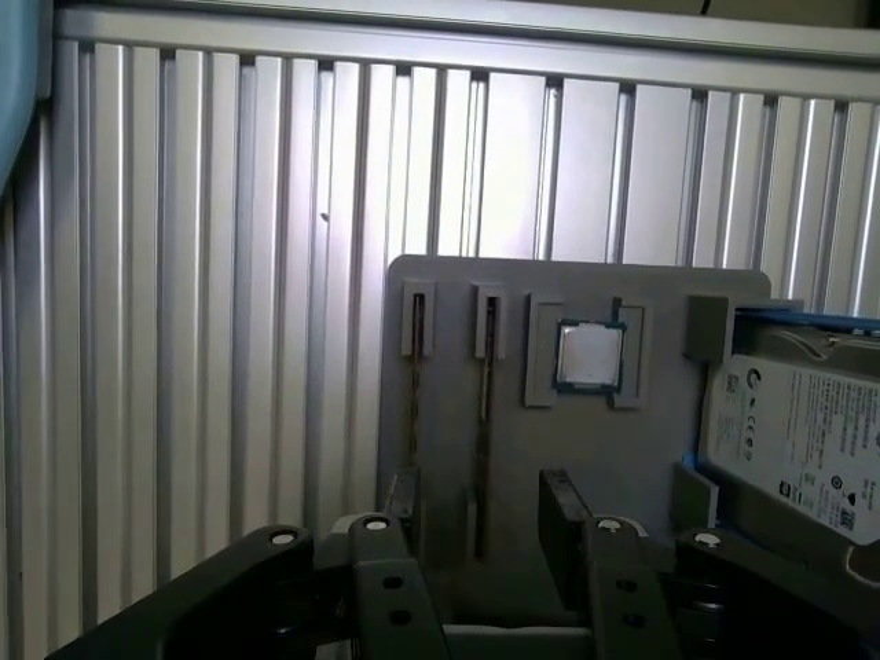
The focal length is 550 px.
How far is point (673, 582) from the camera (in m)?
0.11
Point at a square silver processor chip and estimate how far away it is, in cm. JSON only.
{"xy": [591, 347], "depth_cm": 27.8}
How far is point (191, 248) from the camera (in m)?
0.28
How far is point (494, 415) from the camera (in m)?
0.29
